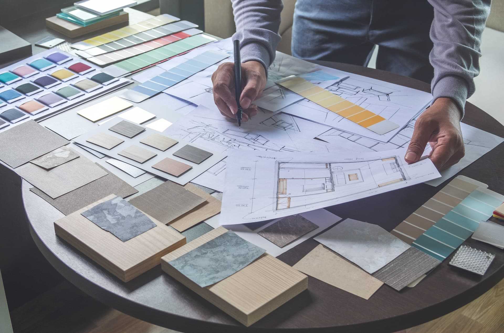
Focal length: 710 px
Query: Pick the nearer of the beige textured fabric sample located at (337,272) and the paint color sample card located at (338,104).
Result: beige textured fabric sample
Query: Between the point at (149,185) and the point at (352,110), which is nearer the lens?
Result: point at (149,185)
Query: What's the distance to the wooden block with samples located at (244,284) from the camera position in centimeters?
Result: 91.5
Query: depth from camera for the point at (302,256)
Measure in centimeters.
Result: 99.3
Query: Tell me the distance from the camera to the point at (247,231). Measure in centimeters.
Result: 102.6
